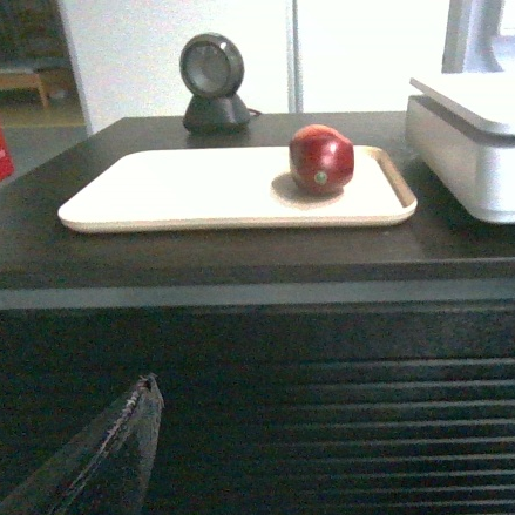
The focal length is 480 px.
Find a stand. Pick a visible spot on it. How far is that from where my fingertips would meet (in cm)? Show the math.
Where the fingertips would meet: at (349, 398), depth ≈ 10.0 cm
Stand: at (214, 82), depth ≈ 67.6 cm
Forward = object depth - fingertip depth = 67.6 - 10.0 = 57.6 cm
Right of the fingertips ≈ -14.3 cm
Down from the fingertips ≈ -32.2 cm
Total distance = √(forward² + right² + down²) = √(57.6² + (-14.3)² + (-32.2)²) = 67.5 cm
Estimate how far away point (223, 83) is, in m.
0.68
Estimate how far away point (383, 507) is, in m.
0.43
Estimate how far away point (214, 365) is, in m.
0.35
